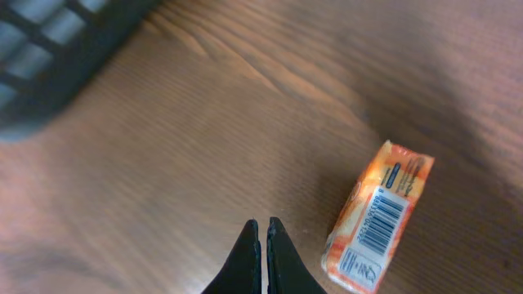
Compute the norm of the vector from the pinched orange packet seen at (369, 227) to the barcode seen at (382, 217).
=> 0.008 m
